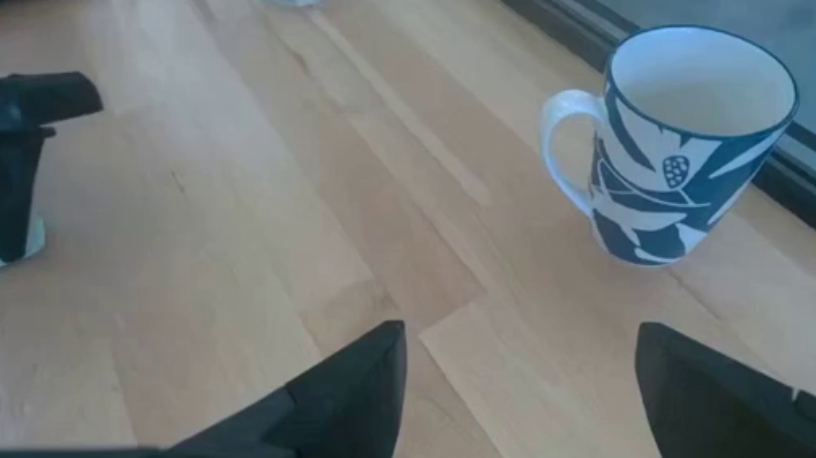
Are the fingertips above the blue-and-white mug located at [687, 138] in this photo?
no

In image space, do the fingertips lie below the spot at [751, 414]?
no

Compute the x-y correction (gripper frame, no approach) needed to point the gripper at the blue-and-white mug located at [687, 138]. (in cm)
right: 8 cm, up: 3 cm

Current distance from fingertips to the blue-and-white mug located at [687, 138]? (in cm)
approximately 15 cm

